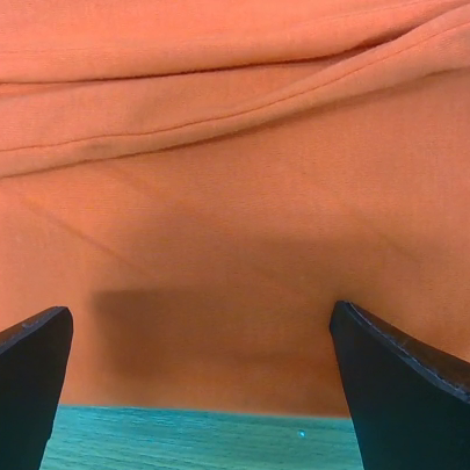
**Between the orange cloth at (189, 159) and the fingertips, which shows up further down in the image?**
the fingertips

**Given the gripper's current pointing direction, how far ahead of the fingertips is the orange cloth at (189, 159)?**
roughly 3.8 cm

